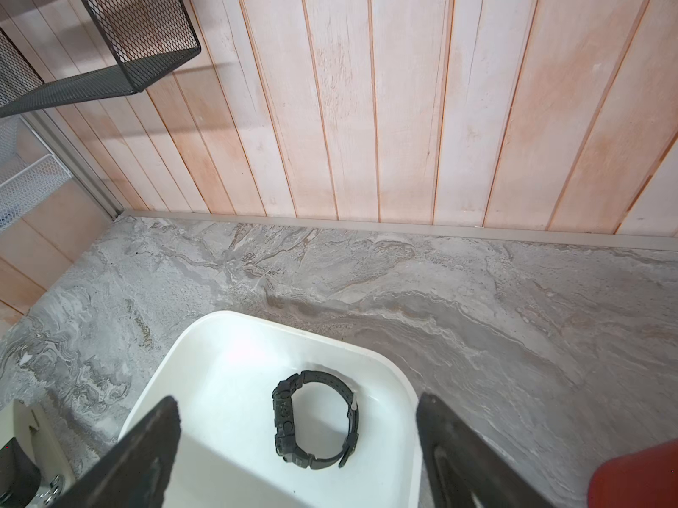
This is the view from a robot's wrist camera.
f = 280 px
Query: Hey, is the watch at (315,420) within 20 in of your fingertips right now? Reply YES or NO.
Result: YES
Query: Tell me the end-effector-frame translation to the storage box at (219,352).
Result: left: 3.9 in, down: 6.4 in, forward: 7.3 in
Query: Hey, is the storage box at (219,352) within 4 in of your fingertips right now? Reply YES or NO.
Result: NO
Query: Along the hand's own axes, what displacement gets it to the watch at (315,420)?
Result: right: 0.4 in, down: 6.9 in, forward: 4.6 in
